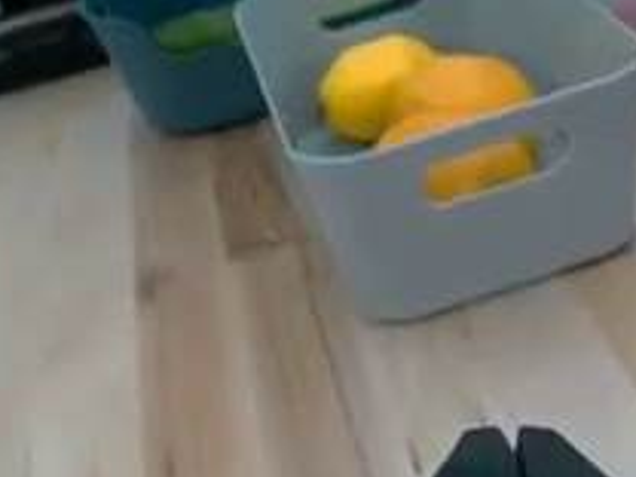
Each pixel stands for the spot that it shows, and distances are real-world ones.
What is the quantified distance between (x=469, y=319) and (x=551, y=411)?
2.37 inches

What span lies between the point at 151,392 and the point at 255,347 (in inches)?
1.71

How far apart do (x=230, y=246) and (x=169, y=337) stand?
63 mm

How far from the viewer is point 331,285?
416mm

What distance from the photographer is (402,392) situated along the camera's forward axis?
13.92 inches

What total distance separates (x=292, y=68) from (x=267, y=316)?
6.42 inches

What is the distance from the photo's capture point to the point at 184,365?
39.6 centimetres

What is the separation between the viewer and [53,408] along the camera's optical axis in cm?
39.4

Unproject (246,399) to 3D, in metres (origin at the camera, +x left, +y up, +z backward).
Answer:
(0.026, -0.060, -0.371)

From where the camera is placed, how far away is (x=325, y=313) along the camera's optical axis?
401mm

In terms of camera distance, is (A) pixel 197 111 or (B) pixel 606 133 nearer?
(B) pixel 606 133

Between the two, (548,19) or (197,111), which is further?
(197,111)

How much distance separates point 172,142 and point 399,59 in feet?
0.508

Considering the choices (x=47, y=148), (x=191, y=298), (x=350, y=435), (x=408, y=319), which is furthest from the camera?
(x=47, y=148)

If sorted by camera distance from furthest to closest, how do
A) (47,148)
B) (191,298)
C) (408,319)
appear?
(47,148) → (191,298) → (408,319)

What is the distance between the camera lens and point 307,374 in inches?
14.71

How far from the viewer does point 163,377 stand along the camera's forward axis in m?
0.392

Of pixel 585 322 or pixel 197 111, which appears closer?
pixel 585 322

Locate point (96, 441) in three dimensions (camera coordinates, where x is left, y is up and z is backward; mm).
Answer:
(81, -76, -371)

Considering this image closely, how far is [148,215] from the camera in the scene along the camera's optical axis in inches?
19.74

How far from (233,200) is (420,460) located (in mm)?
205

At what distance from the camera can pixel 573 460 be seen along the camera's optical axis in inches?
3.66

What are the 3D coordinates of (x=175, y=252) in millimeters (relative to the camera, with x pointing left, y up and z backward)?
(64, -7, -468)
